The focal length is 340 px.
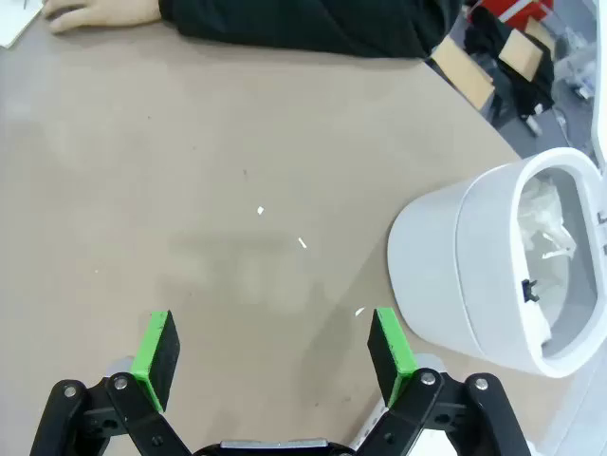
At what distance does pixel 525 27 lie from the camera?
1218 mm

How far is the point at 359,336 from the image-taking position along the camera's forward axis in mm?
259

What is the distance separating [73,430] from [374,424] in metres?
0.235

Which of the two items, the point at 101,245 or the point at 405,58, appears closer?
the point at 101,245

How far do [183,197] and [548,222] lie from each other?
0.835ft

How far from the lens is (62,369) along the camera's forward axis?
20.3 cm

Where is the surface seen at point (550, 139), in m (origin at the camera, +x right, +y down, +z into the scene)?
(1.429, -0.559, 1.584)

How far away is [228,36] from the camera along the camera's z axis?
246mm

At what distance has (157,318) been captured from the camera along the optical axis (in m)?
0.122

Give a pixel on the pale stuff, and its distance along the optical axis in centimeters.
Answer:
(549, 228), 18.9 centimeters

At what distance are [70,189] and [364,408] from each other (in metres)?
0.288

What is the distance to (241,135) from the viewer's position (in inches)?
9.90

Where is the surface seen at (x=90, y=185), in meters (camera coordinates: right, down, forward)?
(-0.159, -0.037, 0.221)

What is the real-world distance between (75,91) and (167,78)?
0.267ft

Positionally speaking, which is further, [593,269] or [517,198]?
[593,269]

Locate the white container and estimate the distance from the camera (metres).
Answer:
(466,266), 0.176 metres

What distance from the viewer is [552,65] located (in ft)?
3.119

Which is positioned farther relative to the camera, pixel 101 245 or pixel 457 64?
pixel 457 64

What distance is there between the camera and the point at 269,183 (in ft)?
0.831
